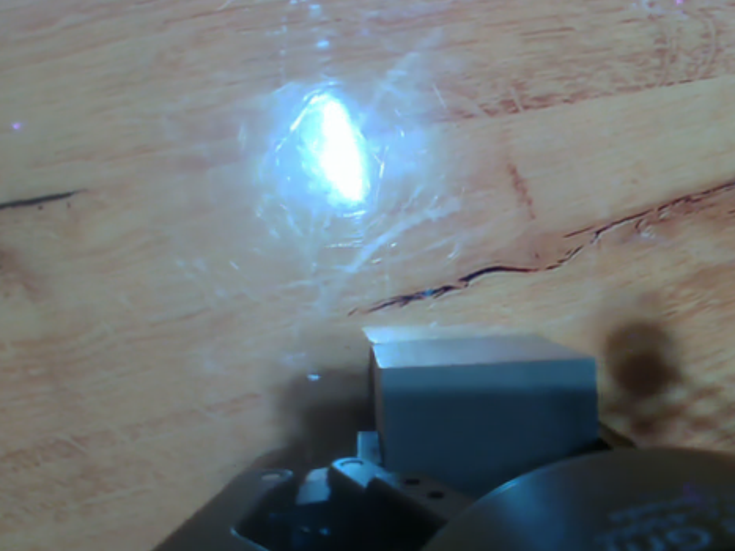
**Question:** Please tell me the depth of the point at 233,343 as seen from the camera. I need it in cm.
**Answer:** about 24.5 centimeters

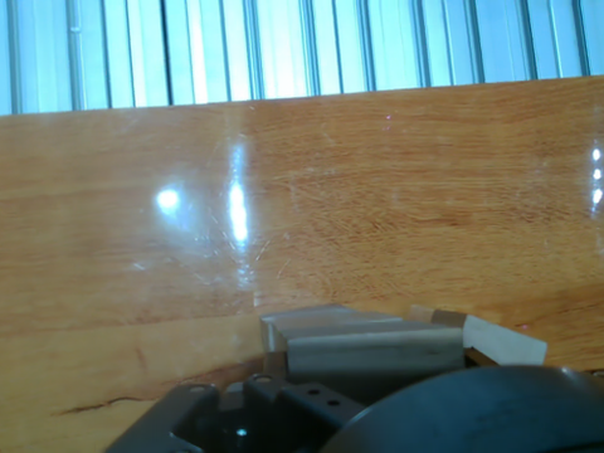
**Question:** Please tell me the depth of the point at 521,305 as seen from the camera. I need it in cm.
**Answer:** about 45.6 centimeters

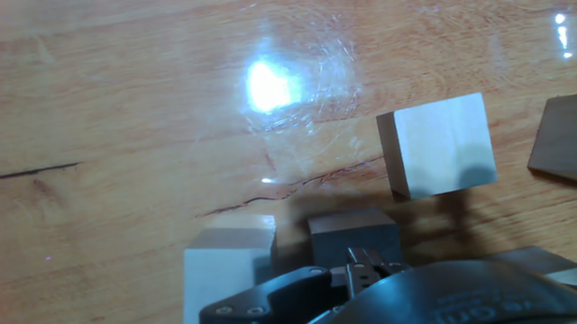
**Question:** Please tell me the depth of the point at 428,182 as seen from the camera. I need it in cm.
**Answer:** about 27.1 centimeters

